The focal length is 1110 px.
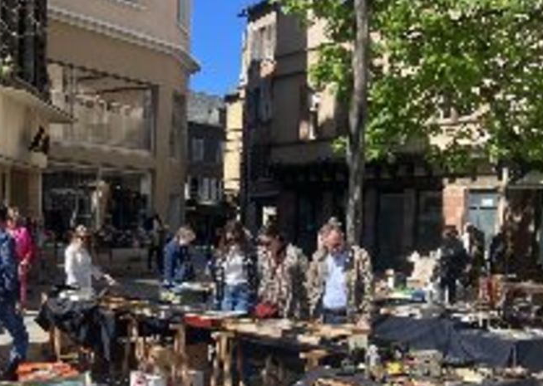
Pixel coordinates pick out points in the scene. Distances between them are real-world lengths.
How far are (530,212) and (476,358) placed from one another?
1682 centimetres

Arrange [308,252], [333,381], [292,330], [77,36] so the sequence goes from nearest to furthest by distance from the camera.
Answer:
[333,381] < [292,330] < [77,36] < [308,252]

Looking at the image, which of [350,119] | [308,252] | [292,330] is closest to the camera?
[292,330]

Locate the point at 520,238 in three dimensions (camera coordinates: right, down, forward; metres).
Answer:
(6.34, 1.17, 28.36)

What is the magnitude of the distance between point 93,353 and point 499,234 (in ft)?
52.0

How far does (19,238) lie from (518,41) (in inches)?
361

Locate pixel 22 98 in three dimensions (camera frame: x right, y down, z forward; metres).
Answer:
(-5.06, -1.93, 22.65)

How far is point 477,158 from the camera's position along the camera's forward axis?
24724 mm

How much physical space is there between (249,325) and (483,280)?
9.16 meters

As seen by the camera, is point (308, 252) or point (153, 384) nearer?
point (153, 384)

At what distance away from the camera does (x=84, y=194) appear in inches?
1253

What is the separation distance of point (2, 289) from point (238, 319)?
263 centimetres

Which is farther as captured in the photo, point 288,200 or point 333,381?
point 288,200

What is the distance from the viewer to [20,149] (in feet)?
77.8

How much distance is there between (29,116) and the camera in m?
24.4

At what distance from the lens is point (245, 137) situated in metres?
45.3

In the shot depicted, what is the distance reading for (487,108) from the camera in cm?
2118

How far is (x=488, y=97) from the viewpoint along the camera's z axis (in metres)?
19.9

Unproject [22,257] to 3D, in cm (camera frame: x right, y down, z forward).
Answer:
(-388, 101, 1737)

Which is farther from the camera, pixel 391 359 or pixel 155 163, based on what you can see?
pixel 155 163

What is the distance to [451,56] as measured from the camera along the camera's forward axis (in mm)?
18571

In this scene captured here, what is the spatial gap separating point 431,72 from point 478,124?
2888 mm

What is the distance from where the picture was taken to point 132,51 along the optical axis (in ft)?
102
